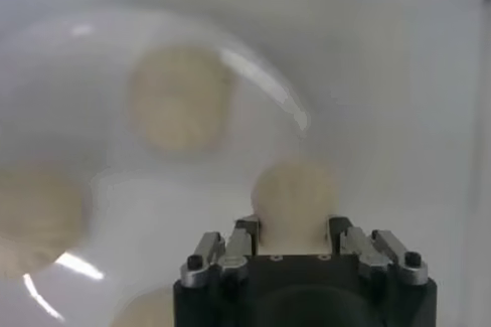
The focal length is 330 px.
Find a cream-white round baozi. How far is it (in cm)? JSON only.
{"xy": [16, 203], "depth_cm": 23.8}
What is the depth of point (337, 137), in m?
0.33
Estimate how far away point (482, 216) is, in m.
0.37
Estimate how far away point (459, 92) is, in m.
0.38
